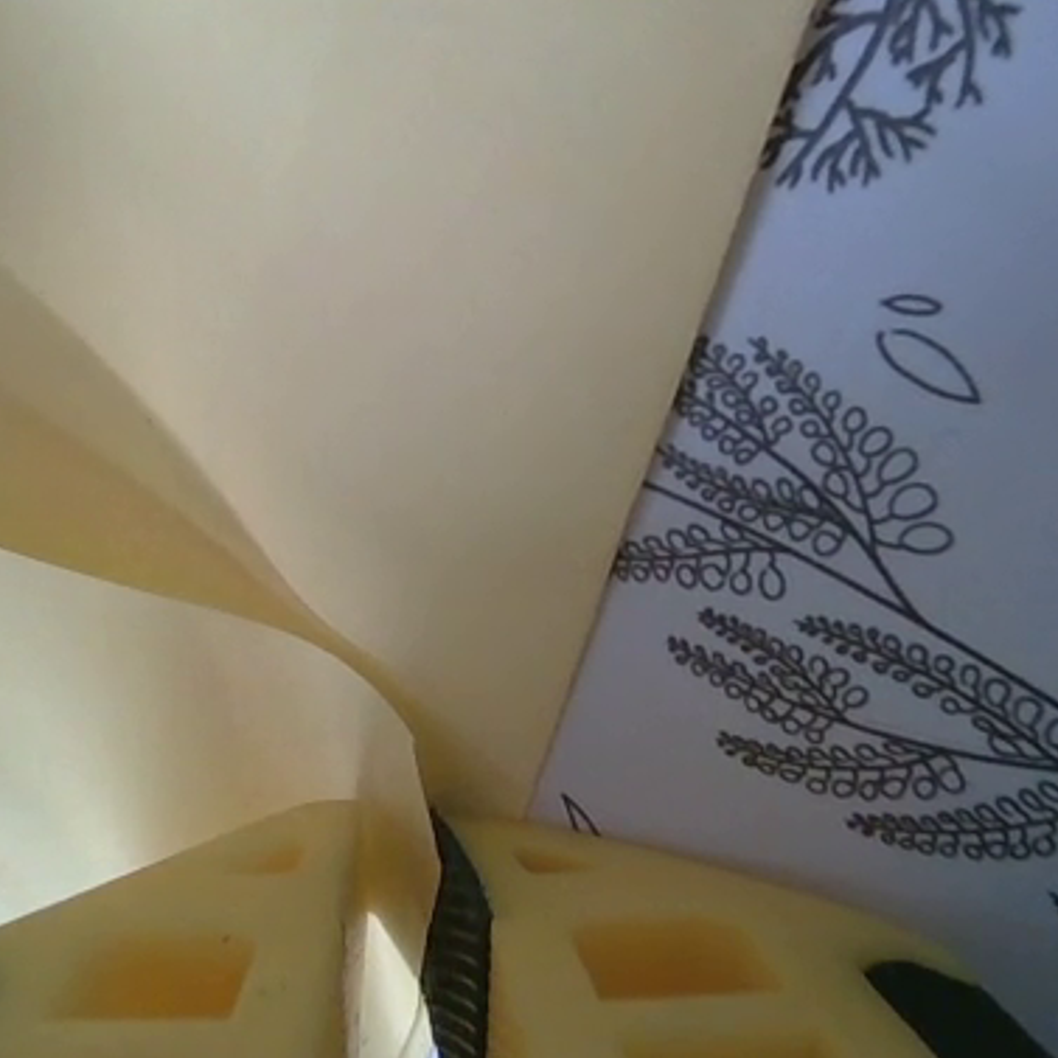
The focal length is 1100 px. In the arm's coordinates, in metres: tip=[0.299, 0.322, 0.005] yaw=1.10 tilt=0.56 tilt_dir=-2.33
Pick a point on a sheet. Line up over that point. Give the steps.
Sheet: at (284, 122)
Going straight down, the gripper lands at: (420, 846)
Gap right in the picture ≈ -0.008 m
Gap up in the picture ≈ 0.060 m
Picture right, in the arm's axes = (cos(yaw), sin(yaw)) = (cos(1.10), sin(1.10)) = (0.454, 0.891)
Picture up, in the arm's axes = (-sin(yaw), cos(yaw)) = (-0.891, 0.454)
Move = gap right × picture right + gap up × picture up = -0.008 × (0.454, 0.891) + 0.060 × (-0.891, 0.454) = (-0.057, 0.020) m
New position = tip + move = (0.299, 0.322) + (-0.057, 0.020) = (0.242, 0.342) m
Length of the move = √((-0.057)² + 0.020²) = 0.060 m
Lined up before the move (within 0.02 m)? 0.060 ≥ 0.02, so no
